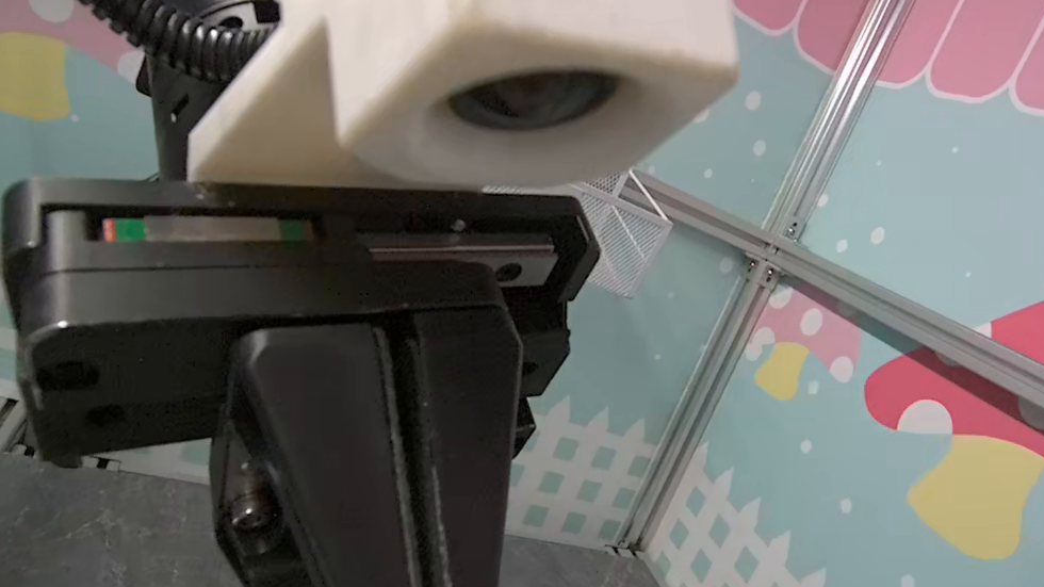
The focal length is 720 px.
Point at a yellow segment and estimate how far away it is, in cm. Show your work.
Location: (974, 493)
Edges: (953, 546), (992, 439)
Span in the image = √((992 - 953)² + (546 - 439)²) = 114 px
Physical span ≈ 9.6 cm
Depth = focal length · physical span / span in the image = 720 · 9.6 / 114 = 60.6 cm
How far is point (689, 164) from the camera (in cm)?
84.8
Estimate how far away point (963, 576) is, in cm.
62.6
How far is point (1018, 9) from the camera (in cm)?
72.2
